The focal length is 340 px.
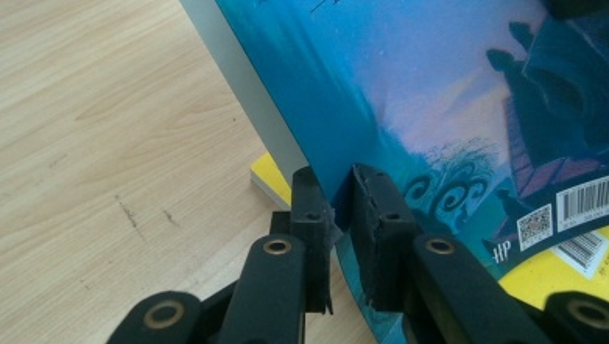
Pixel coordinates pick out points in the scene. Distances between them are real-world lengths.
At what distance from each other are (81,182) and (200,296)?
0.122m

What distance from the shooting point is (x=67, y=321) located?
199 mm

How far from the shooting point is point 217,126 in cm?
26.8

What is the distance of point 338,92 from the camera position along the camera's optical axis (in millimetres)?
94

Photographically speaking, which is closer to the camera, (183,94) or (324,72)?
(324,72)

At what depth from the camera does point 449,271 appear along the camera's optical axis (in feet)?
0.197

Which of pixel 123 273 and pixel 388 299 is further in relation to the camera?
pixel 123 273

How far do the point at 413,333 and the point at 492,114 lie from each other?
3.68 inches

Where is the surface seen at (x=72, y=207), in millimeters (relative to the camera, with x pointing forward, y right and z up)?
(232, -161, -25)

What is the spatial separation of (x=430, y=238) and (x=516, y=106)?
0.293ft

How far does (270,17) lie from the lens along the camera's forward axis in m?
0.084

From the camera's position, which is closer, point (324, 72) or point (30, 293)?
point (324, 72)

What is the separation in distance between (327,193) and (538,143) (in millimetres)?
99

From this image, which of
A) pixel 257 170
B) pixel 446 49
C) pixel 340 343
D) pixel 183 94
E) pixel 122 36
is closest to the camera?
pixel 446 49

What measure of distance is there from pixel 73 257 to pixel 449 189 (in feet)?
0.748

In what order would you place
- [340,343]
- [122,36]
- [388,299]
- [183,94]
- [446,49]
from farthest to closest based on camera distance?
[122,36], [183,94], [340,343], [446,49], [388,299]

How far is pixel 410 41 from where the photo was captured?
3.94 inches

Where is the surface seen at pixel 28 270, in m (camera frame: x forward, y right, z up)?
(0.211, -0.175, -0.062)

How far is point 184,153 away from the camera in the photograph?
256 mm

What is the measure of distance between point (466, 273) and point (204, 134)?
235mm

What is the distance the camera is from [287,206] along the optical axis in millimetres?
225

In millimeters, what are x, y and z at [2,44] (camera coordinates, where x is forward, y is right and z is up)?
(297, -268, 113)

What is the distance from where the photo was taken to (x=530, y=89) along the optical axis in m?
0.129
